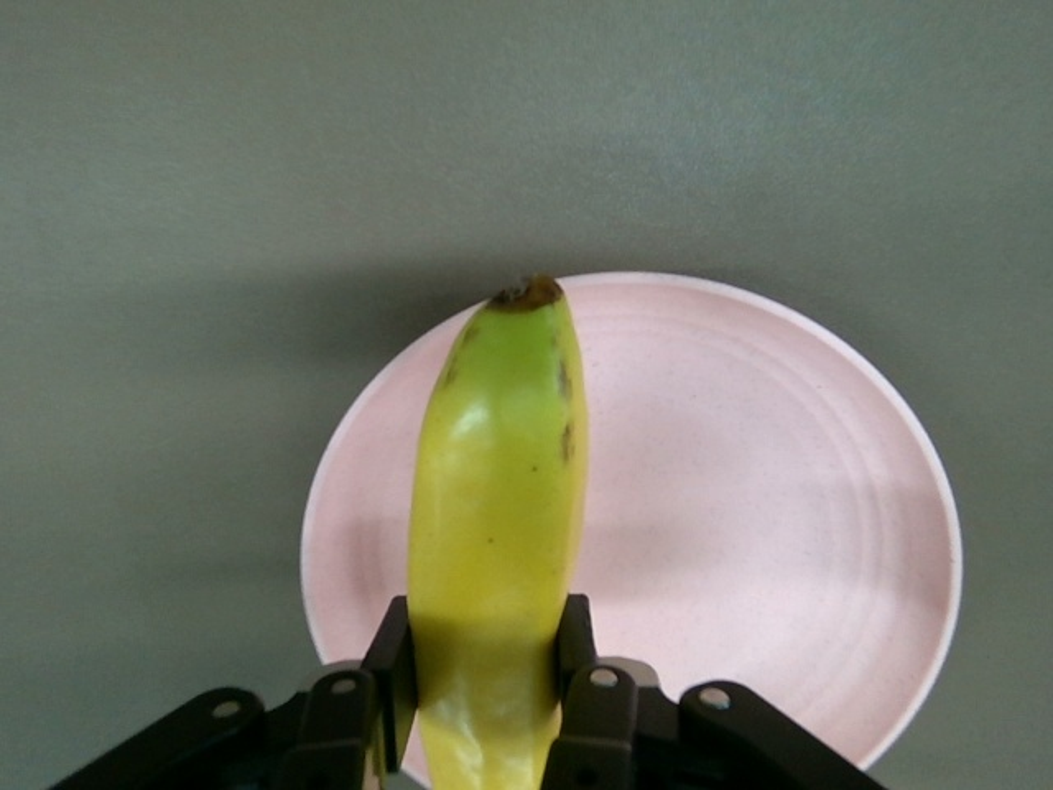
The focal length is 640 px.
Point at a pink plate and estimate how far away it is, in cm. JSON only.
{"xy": [775, 492], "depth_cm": 20.1}
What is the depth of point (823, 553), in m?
0.20
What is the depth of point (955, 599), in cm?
17.9
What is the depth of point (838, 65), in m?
0.17
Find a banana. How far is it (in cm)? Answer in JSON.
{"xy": [496, 476], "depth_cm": 12.1}
